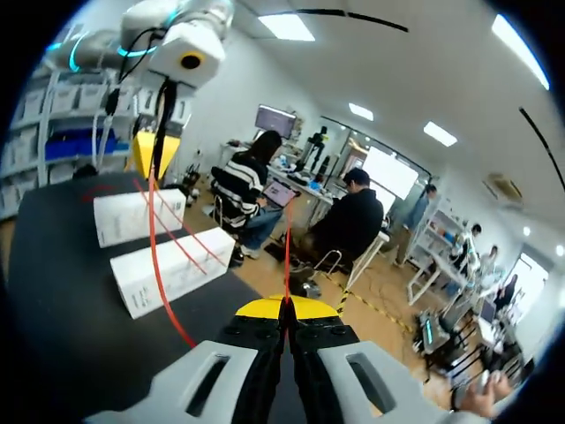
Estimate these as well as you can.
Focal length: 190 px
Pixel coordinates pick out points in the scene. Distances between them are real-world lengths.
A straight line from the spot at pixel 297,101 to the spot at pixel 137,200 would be 4.65 m long.
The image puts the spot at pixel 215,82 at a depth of 2.11 m.
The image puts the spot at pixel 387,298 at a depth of 2.05 m.
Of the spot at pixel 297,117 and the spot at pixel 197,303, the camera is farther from the spot at pixel 297,117.
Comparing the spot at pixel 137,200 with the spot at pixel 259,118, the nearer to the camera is the spot at pixel 137,200.
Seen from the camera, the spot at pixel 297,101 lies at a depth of 4.00 m.
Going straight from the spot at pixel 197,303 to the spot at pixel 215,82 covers 2.96 m.
